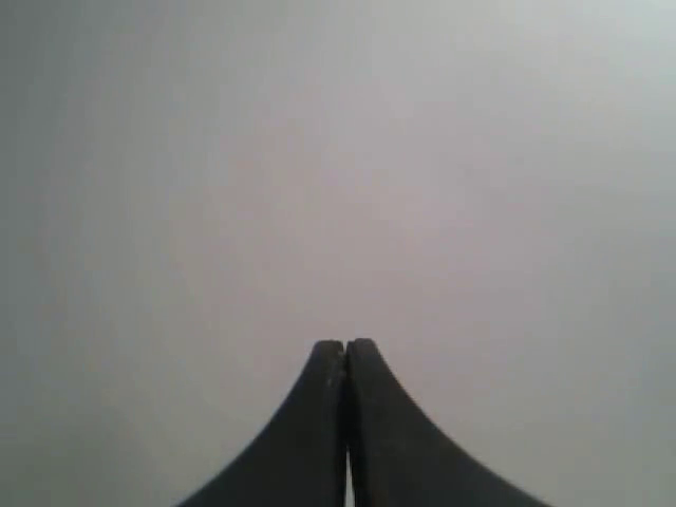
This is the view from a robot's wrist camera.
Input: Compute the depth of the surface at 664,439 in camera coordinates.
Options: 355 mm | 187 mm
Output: 355 mm
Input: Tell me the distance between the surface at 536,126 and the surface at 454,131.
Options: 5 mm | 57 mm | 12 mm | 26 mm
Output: 57 mm
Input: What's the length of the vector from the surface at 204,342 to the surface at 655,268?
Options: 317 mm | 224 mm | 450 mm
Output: 317 mm
